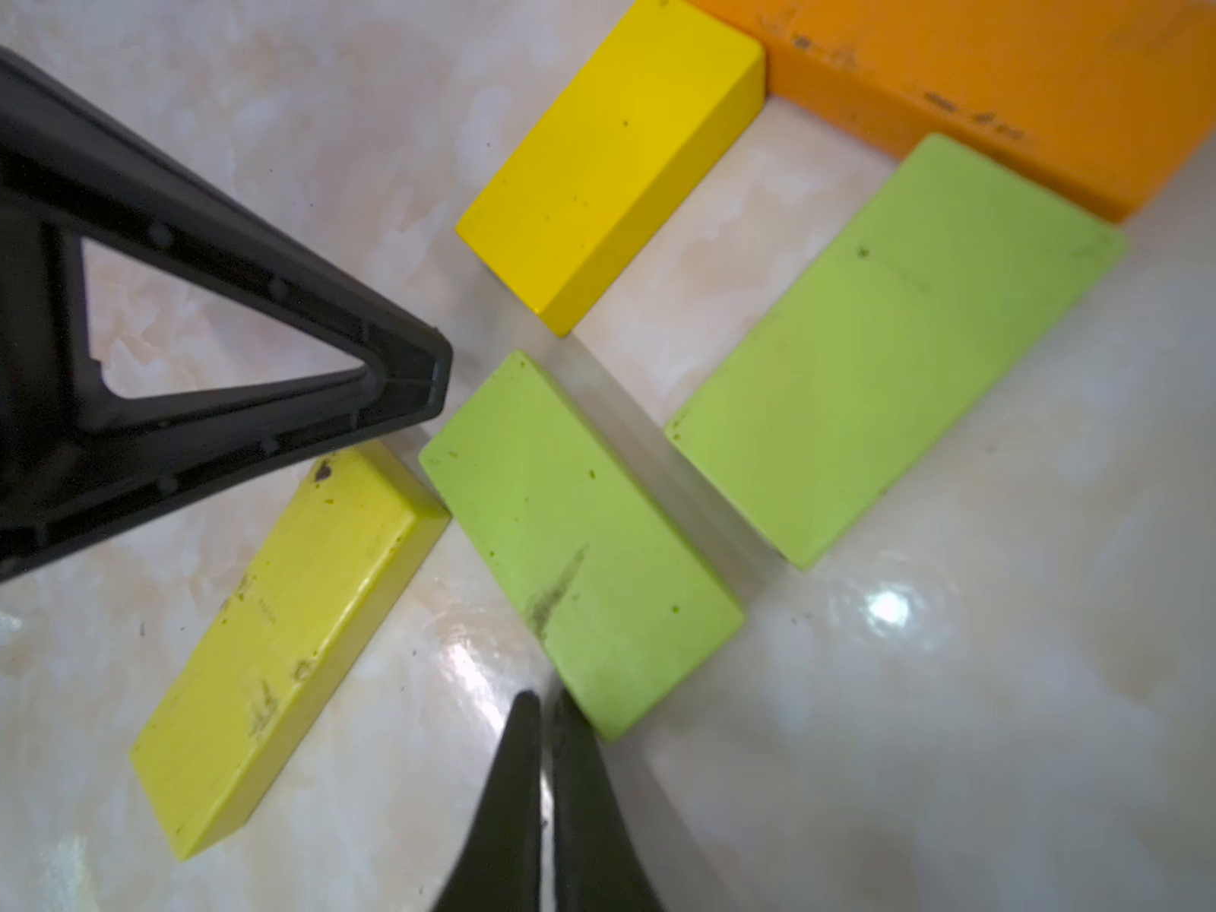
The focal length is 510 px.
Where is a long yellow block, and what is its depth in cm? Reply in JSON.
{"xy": [361, 524], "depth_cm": 10.6}
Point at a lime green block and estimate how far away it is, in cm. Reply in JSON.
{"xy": [964, 258], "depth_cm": 7.5}
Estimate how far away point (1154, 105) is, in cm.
7.0
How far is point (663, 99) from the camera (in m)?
0.097
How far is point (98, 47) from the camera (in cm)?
21.4
